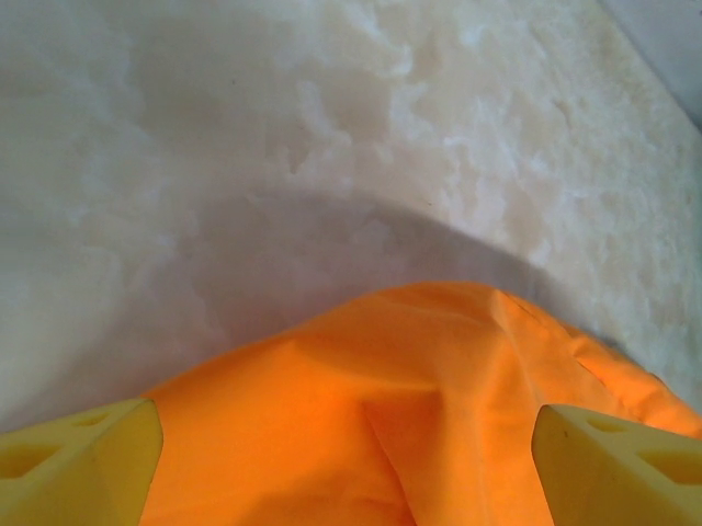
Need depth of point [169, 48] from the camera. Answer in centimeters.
15.1 centimetres

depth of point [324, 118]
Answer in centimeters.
18.6 centimetres

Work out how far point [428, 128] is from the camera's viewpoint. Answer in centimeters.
22.1 centimetres

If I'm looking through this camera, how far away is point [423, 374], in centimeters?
13.2 centimetres

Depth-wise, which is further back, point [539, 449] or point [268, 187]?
Point [268, 187]

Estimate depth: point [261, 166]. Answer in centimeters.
16.9 centimetres

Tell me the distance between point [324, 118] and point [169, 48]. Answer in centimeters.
6.5 centimetres

